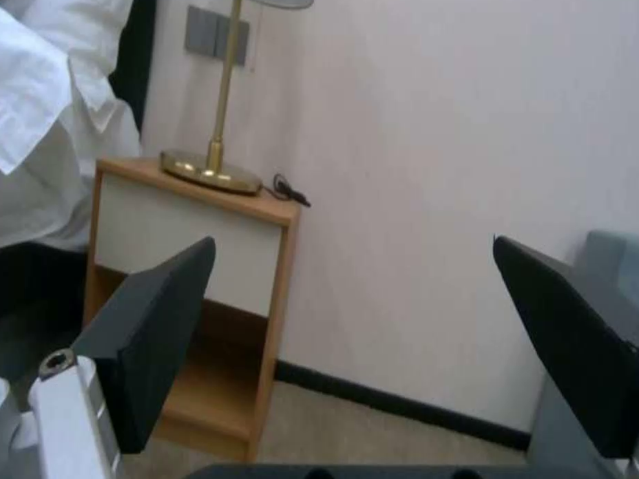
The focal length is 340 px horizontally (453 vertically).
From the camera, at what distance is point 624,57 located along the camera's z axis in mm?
904

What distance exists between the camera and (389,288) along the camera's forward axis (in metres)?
1.021

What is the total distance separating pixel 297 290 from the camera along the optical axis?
3.381 ft

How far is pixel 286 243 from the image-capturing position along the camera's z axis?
67.3 centimetres

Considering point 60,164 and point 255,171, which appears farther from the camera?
point 255,171

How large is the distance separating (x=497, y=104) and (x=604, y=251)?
1.344ft

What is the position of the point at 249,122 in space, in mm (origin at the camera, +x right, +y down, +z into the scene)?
(-200, -252, 971)

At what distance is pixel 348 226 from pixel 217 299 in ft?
1.469

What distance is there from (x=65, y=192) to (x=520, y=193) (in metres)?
1.086

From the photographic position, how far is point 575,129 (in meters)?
0.938

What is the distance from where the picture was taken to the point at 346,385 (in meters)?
1.059

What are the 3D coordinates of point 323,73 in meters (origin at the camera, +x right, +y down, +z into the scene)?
(0.011, -0.350, 0.949)

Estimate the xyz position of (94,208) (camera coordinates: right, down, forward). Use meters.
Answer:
(-0.443, -0.045, 0.666)

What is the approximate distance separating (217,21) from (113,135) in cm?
36.0

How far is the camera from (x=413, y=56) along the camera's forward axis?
93.3 cm

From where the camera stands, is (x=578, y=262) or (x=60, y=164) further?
(x=578, y=262)

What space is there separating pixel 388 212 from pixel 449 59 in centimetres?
35.9

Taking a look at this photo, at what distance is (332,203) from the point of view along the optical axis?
39.14 inches

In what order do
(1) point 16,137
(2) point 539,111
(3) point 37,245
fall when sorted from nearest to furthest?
(1) point 16,137 < (3) point 37,245 < (2) point 539,111

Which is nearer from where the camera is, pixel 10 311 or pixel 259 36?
pixel 10 311

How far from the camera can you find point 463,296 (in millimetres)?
1016

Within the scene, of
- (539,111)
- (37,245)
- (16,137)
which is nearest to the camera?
(16,137)

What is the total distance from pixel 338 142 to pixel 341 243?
22.4cm
